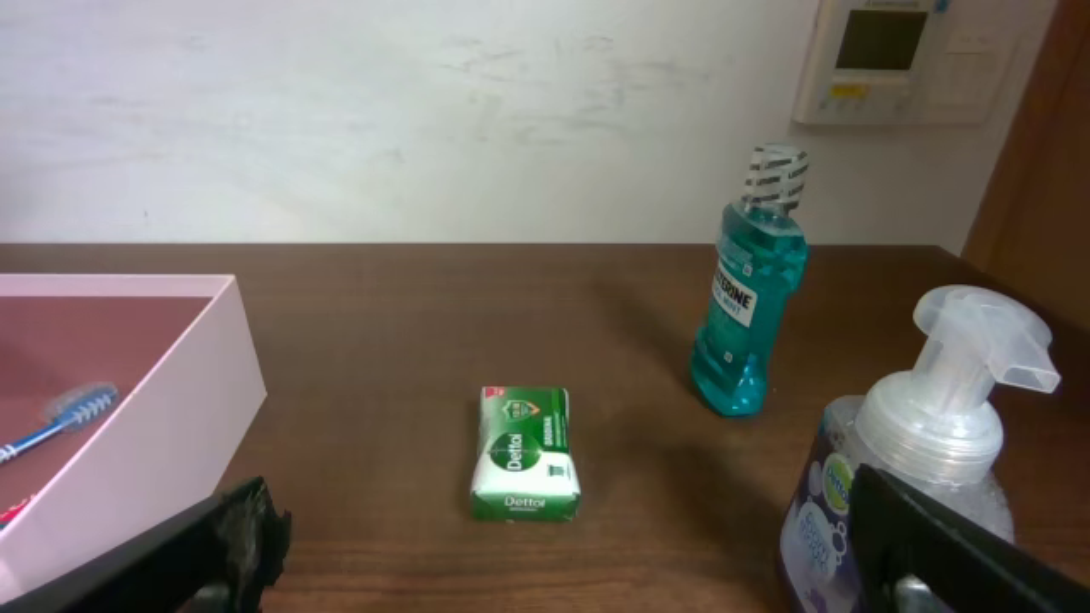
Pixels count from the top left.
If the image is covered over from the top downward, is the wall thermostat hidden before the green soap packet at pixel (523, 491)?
yes
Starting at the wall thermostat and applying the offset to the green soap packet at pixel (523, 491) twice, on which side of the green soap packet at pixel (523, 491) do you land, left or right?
left
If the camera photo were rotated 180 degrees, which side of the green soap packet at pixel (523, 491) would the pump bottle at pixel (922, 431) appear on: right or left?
left
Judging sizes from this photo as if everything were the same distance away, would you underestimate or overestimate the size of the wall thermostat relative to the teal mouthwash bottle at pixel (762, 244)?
underestimate
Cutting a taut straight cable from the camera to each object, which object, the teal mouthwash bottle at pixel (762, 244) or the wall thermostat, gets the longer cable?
the wall thermostat
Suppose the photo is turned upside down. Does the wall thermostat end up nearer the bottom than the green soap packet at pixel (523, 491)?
yes
